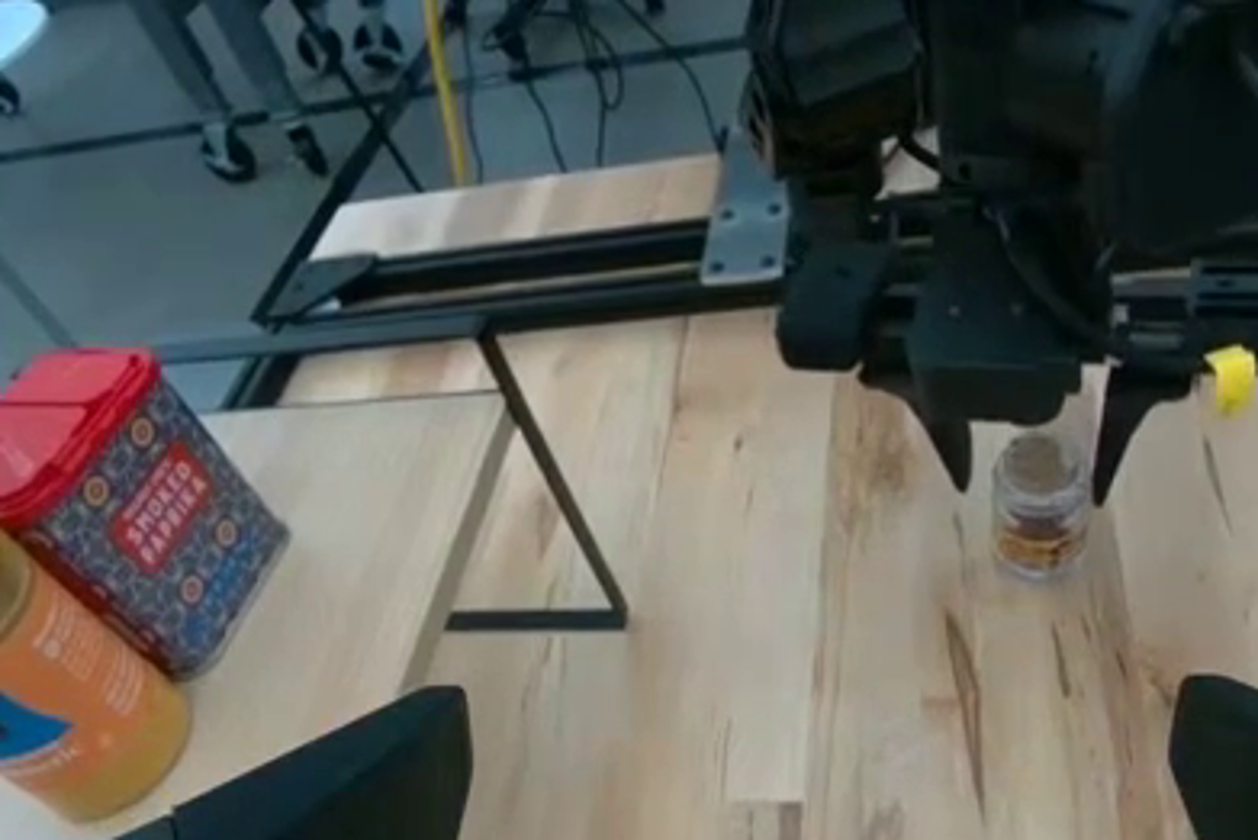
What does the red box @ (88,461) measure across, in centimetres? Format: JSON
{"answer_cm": 6.1}
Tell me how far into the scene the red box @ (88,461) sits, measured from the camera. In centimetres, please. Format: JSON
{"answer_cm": 28.0}
